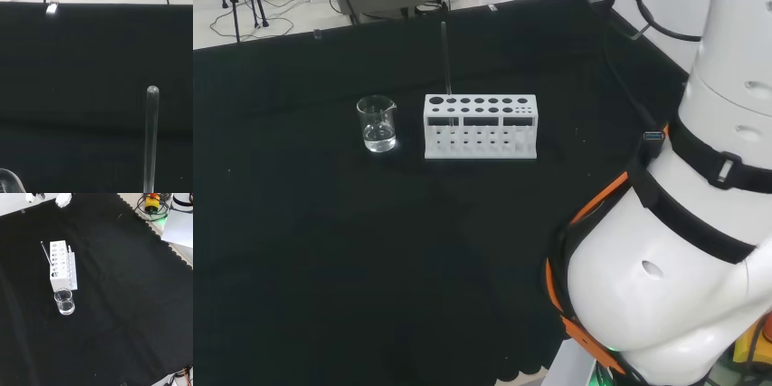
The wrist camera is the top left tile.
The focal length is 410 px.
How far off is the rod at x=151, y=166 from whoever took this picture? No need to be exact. Approximately 12 in.
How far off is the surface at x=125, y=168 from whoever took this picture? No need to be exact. Approximately 21 in.
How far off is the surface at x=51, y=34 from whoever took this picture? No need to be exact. Approximately 30 in.
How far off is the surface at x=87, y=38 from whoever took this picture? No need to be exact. Approximately 29 in.
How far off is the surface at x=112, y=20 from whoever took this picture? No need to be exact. Approximately 31 in.
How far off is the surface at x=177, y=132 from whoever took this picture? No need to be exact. Approximately 23 in.
